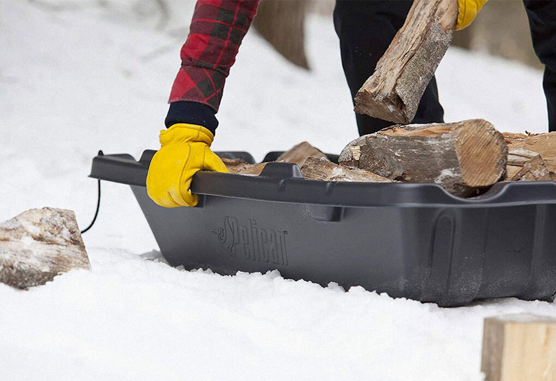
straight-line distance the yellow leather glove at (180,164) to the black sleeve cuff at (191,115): 0.5 ft
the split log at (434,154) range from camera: 5.5 ft
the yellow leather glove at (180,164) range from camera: 6.1 ft
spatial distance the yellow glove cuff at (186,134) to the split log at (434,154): 1.8 ft
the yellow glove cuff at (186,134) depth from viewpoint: 6.4 ft
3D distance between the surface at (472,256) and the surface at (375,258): 0.6 ft
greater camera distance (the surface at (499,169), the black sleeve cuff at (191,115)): The black sleeve cuff at (191,115)
